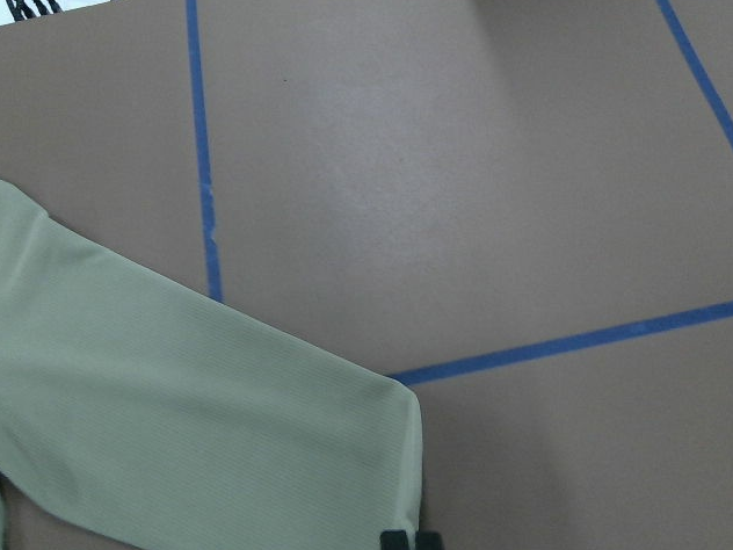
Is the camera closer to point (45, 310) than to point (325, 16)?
yes
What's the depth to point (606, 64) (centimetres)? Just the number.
43.1
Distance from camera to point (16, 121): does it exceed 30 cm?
yes
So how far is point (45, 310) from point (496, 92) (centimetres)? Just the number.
38.7
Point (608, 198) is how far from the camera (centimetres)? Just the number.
39.2
